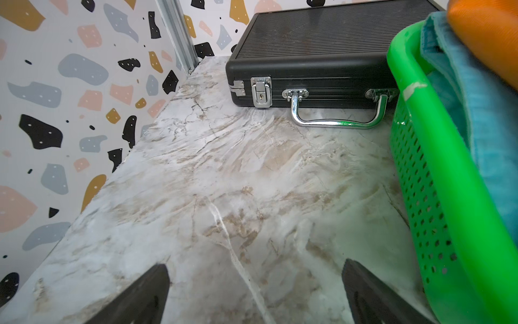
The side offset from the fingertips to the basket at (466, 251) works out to 83 mm right.
